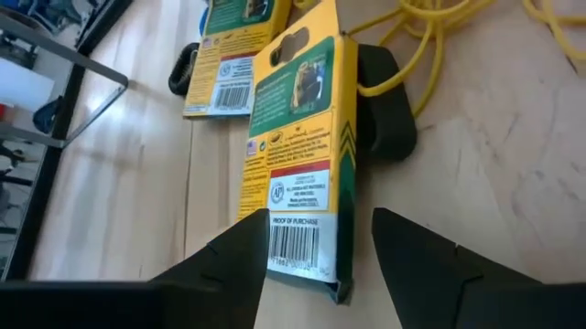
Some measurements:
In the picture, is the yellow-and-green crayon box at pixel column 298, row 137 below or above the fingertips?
above
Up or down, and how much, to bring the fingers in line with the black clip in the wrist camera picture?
1.5 in up
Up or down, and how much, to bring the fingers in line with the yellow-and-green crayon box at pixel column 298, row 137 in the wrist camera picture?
1.0 in up
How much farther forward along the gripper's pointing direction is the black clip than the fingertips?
approximately 0.7 in
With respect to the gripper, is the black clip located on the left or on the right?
right
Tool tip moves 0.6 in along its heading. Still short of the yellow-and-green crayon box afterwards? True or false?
true
